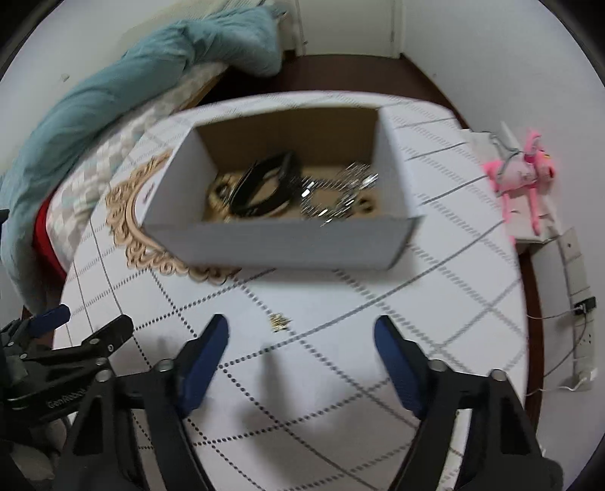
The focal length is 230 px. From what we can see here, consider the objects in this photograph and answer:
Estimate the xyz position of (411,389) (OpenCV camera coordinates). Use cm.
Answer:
(3.9, 4.7, 6.7)

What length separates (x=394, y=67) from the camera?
51.16 inches

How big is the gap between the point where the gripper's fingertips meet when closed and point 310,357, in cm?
4.2

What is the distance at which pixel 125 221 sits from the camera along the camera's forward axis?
0.238 meters

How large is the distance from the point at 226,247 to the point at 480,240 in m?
0.221

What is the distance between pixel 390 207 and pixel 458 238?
3.15 inches

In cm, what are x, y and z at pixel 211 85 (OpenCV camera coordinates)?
(-32.3, -62.3, 63.3)

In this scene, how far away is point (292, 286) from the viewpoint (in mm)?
178

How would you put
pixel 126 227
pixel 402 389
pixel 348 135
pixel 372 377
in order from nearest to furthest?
1. pixel 402 389
2. pixel 372 377
3. pixel 348 135
4. pixel 126 227

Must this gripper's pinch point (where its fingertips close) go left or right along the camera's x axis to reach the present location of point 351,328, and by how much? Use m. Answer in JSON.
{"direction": "right", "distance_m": 0.035}

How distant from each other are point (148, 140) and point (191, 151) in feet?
0.830

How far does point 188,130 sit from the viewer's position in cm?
17.7

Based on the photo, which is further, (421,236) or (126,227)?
(126,227)

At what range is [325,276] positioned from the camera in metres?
0.178

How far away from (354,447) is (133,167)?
0.456m

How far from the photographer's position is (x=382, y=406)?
0.131m

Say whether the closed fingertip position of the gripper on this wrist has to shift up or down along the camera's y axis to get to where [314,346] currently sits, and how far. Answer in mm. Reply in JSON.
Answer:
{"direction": "down", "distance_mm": 27}

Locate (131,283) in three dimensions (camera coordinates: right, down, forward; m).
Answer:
(-0.178, 0.028, 0.197)

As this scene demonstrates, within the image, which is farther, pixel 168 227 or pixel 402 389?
pixel 168 227

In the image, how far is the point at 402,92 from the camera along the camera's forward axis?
1.070 m

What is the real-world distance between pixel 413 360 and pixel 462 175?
0.234 metres

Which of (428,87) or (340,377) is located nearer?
(340,377)

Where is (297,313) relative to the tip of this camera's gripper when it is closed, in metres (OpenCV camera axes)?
(-0.004, 0.005, 0.039)

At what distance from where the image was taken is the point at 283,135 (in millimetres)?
195

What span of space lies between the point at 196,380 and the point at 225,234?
0.290 feet

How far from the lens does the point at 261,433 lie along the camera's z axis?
131 millimetres

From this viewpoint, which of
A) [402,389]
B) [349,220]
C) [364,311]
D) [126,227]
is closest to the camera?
[402,389]
